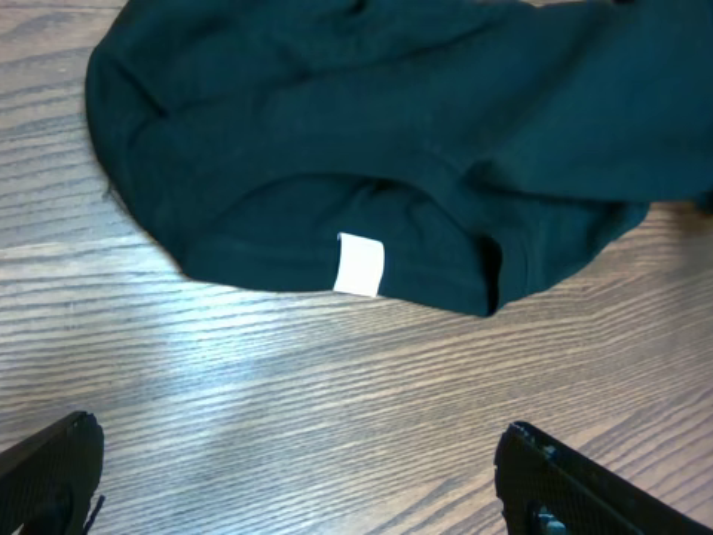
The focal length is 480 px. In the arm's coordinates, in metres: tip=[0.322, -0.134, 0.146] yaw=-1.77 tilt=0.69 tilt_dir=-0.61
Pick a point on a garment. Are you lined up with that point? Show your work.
Garment: pixel (468, 131)
Spot straight below the gripper: (200, 385)
Error right in the image ≈ 0.155 m
Error up in the image ≈ 0.155 m
Image right, in the arm's axes = (cos(yaw), sin(yaw)) = (cos(-1.77), sin(-1.77)) = (-0.198, -0.980)
Image up, in the arm's axes = (-sin(yaw), cos(yaw)) = (0.980, -0.198)
Move = error right × image right + error up × image up = 0.155 × (-0.198, -0.980) + 0.155 × (0.980, -0.198) = (0.121, -0.183) m
New position = tip + move = (0.322, -0.134) + (0.121, -0.183) = (0.443, -0.317) m
Length of the move = √(0.121² + (-0.183)²) = 0.219 m
Lined up (within 0.02 m)? 0.219 ≥ 0.02, so no
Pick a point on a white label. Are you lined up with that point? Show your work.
White label: pixel (363, 251)
Spot straight below the gripper: (200, 385)
Error right in the image ≈ 0.087 m
Error up in the image ≈ 0.074 m
Image right, in the arm's axes = (cos(yaw), sin(yaw)) = (cos(-1.77), sin(-1.77)) = (-0.198, -0.980)
Image up, in the arm's axes = (-sin(yaw), cos(yaw)) = (0.980, -0.198)
Move = error right × image right + error up × image up = 0.087 × (-0.198, -0.980) + 0.074 × (0.980, -0.198) = (0.055, -0.100) m
New position = tip + move = (0.322, -0.134) + (0.055, -0.100) = (0.377, -0.234) m
Length of the move = √(0.055² + (-0.100)²) = 0.114 m
Lined up (within 0.02 m)? 0.114 ≥ 0.02, so no
